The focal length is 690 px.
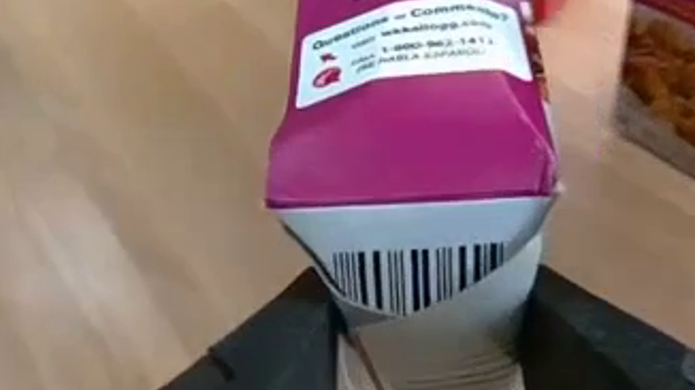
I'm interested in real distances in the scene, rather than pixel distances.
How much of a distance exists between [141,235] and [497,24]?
136 mm

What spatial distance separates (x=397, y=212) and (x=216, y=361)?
0.082 feet

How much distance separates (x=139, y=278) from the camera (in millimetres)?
372

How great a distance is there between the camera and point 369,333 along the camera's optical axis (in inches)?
3.76

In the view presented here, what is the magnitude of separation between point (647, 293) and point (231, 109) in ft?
0.44

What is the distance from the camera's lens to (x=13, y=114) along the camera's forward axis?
0.48 m

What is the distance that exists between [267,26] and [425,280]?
179mm

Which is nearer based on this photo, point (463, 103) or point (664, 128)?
point (463, 103)

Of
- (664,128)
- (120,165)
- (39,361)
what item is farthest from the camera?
(39,361)

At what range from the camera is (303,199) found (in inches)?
3.13

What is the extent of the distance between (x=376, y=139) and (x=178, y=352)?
0.28m

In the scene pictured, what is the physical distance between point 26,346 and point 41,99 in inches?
6.66

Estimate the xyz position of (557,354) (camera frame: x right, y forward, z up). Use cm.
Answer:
(2.6, 8.6, -2.0)

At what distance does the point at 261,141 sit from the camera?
20.9cm

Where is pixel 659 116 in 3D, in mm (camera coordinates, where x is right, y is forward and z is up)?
(78, 170, 20)

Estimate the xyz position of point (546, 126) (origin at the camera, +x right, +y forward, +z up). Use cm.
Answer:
(2.3, 7.9, 0.8)

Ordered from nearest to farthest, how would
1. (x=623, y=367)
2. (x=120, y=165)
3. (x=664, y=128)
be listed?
(x=623, y=367), (x=664, y=128), (x=120, y=165)

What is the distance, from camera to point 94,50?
0.833 ft

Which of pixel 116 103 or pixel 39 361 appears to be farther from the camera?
pixel 39 361

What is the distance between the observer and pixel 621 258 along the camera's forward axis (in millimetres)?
164

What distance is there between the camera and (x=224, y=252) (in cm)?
18.6

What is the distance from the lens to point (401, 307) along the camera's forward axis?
0.291 feet
